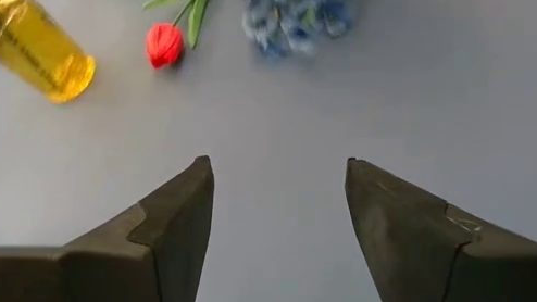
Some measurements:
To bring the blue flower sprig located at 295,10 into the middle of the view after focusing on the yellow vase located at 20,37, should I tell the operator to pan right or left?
right
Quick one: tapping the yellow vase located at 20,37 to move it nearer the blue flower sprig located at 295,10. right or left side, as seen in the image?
left
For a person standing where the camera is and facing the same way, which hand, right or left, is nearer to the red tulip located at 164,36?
left
